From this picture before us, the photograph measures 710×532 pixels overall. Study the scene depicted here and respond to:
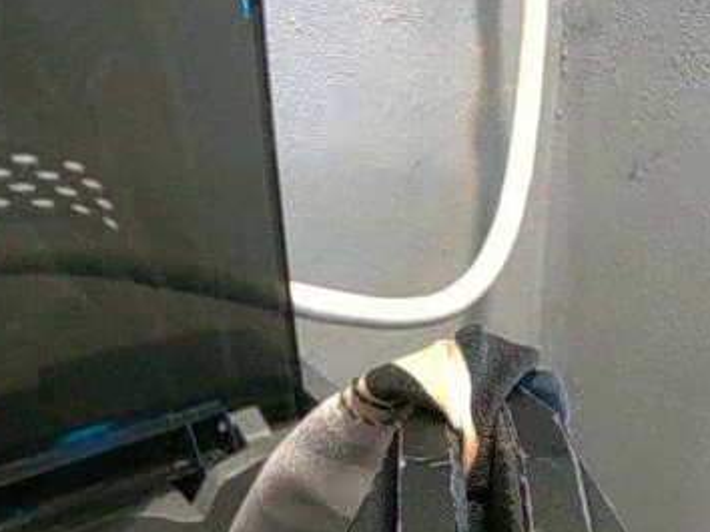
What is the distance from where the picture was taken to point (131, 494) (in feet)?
1.170

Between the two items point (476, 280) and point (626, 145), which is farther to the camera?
point (626, 145)

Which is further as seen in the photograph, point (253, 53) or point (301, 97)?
point (301, 97)

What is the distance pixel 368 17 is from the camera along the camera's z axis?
582 mm

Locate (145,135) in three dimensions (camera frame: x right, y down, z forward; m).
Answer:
(-0.086, -0.053, 0.336)

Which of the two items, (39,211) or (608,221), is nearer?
(39,211)

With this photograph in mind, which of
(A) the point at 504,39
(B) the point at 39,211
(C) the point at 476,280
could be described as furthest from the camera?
(A) the point at 504,39

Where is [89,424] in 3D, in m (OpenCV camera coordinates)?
(-0.117, 0.070, 0.354)

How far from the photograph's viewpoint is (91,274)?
0.338 metres

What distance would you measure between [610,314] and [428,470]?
0.666 meters

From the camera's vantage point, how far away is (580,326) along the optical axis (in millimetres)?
740

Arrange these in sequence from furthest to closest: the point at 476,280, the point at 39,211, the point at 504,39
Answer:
the point at 504,39, the point at 476,280, the point at 39,211

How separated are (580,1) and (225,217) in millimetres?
460

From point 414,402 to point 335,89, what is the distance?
507mm

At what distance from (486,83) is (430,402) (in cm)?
60.0

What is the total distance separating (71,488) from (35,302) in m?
0.086

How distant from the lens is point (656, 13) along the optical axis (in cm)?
64.3

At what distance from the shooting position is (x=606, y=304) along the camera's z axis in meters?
0.716

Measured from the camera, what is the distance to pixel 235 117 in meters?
0.356

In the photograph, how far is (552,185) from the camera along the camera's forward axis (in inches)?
29.16

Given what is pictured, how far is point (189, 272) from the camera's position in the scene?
0.363 m

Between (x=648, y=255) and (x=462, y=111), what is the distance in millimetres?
199

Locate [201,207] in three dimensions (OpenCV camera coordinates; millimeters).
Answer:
(-67, -25, 358)
